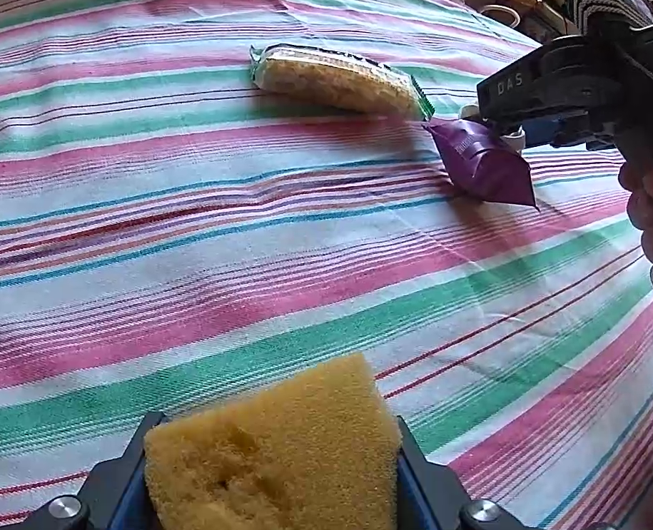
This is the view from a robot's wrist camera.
what depth is the striped cloth @ (68, 252) at
Report lengths in inches. 5.5 inches
How far is the purple packet @ (485, 159) from where the picture was taken, in inches? 8.1 inches
How far back is the spot at (468, 395) relative to the spot at (508, 492), as seen by the camera, in inches? 0.9 inches
Distance of the spot at (386, 229) from the lens, in inches? 7.7 inches
